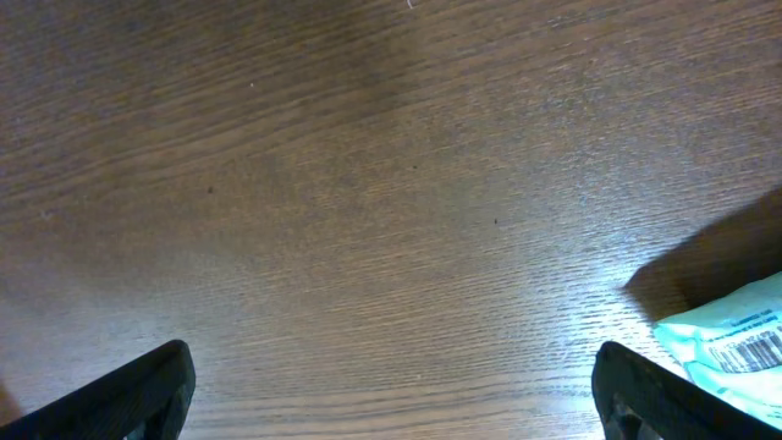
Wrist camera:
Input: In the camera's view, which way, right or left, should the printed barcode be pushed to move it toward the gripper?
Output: left
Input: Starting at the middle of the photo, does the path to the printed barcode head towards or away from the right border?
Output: towards
